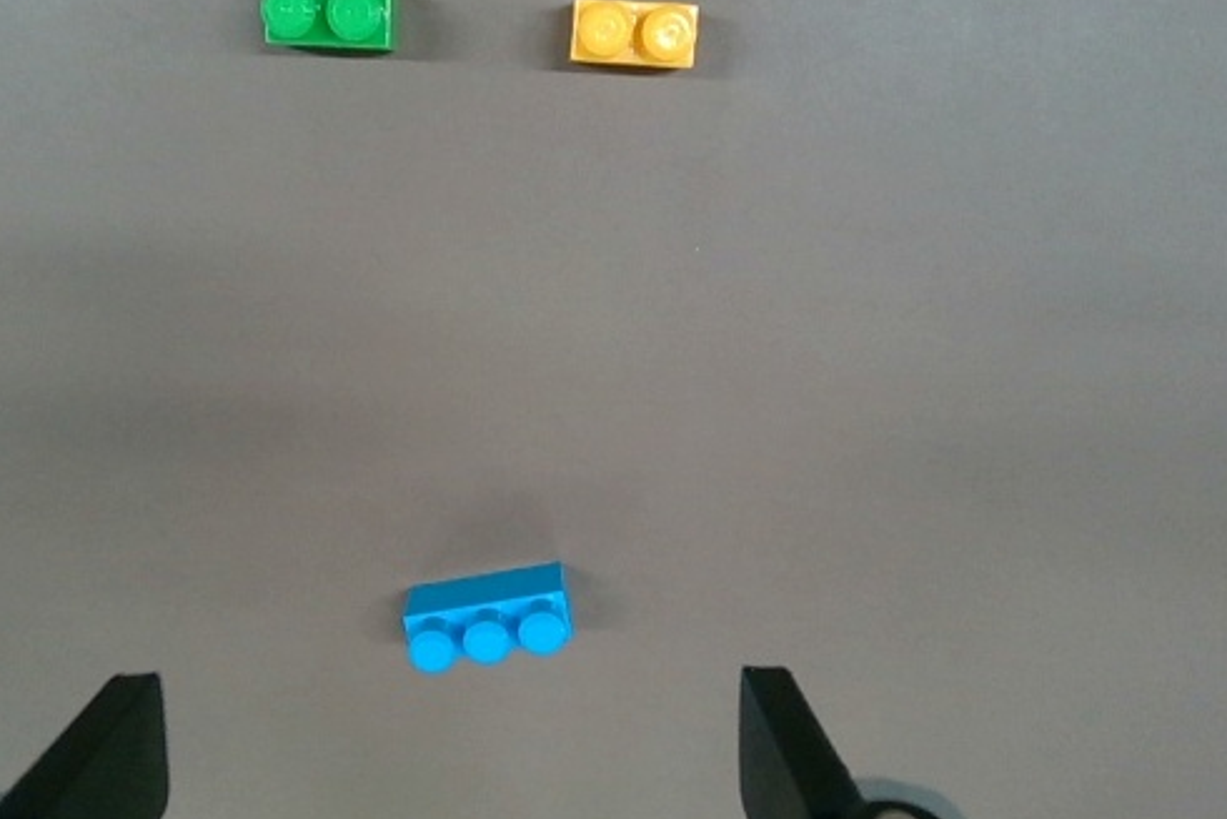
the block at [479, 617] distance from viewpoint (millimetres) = 557
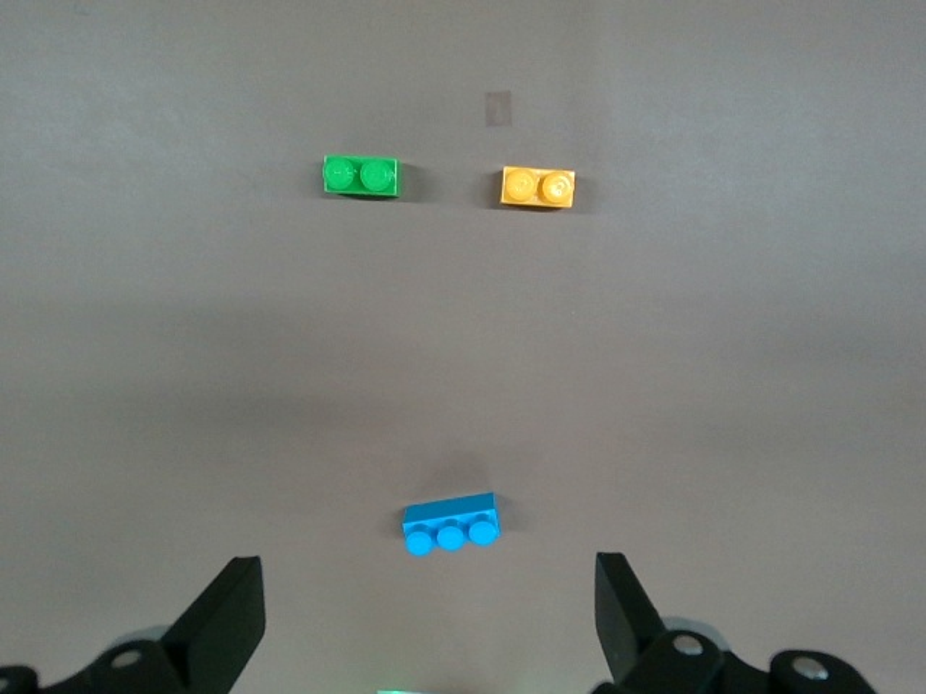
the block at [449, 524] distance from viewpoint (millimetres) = 556
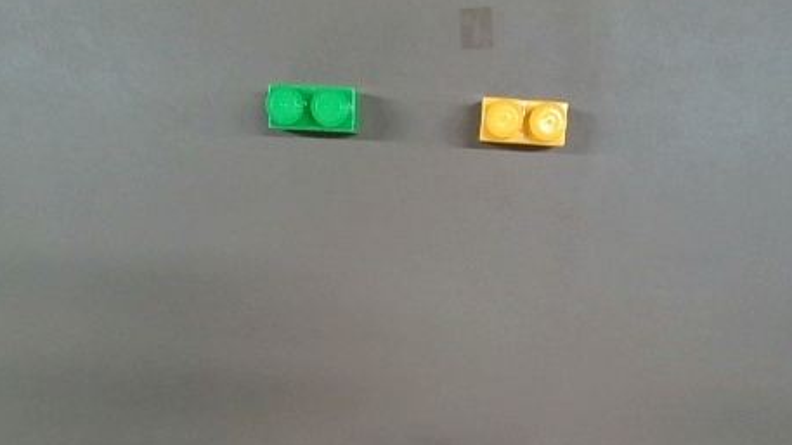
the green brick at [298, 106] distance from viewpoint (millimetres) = 468
